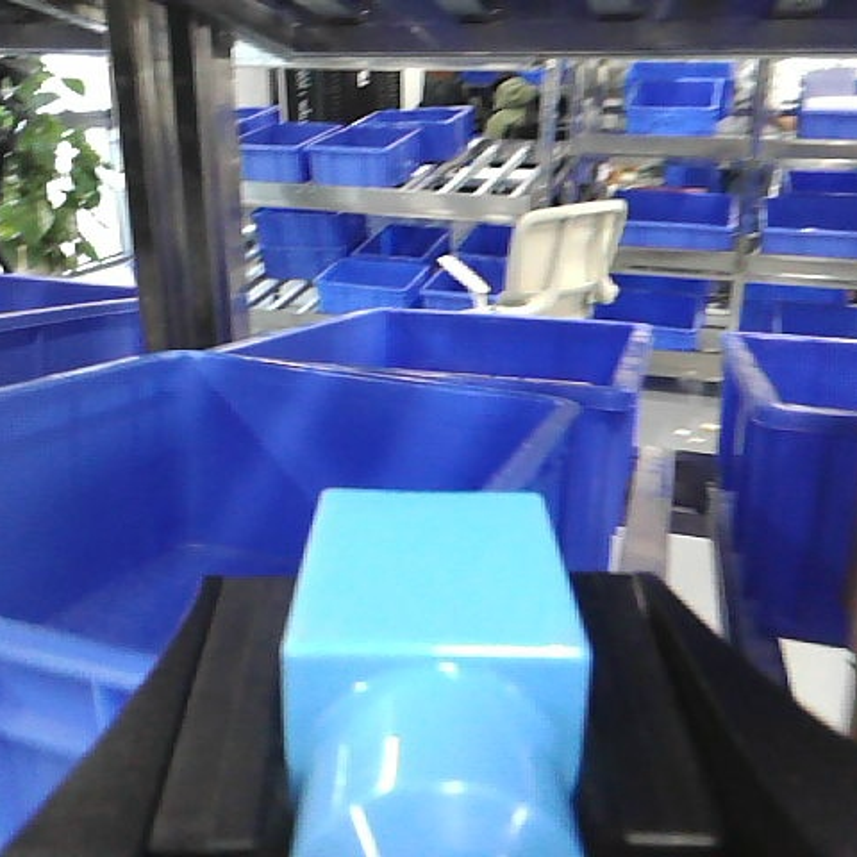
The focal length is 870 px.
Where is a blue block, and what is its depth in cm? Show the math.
Location: (438, 652)
Edges: (282, 673), (588, 673)
Size in the image = 588 - 282 = 306 px
Real size: about 3.0 cm
Distance from the camera = focal length * real size / size in the image = 870 * 3.0 / 306 = 8.5 cm
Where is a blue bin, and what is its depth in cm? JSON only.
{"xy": [41, 522], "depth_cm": 55.1}
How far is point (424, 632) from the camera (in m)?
0.087
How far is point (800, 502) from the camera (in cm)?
60.4
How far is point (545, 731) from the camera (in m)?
0.084
